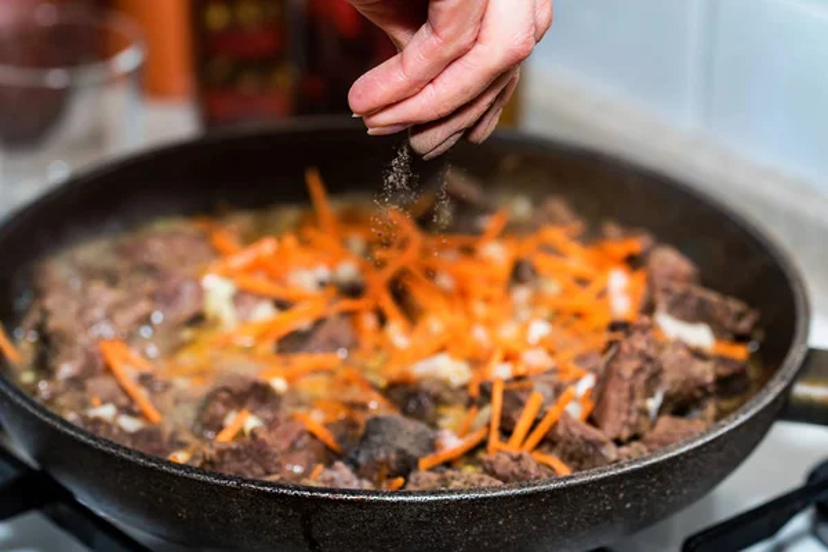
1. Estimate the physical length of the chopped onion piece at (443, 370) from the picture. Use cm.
2.0 cm
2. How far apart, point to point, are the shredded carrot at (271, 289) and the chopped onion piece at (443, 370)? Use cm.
7.0 cm
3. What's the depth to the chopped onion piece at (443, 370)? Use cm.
61.8 cm
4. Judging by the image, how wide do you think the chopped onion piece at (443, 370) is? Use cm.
0.9 cm
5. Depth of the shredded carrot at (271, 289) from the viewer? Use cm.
64.7 cm
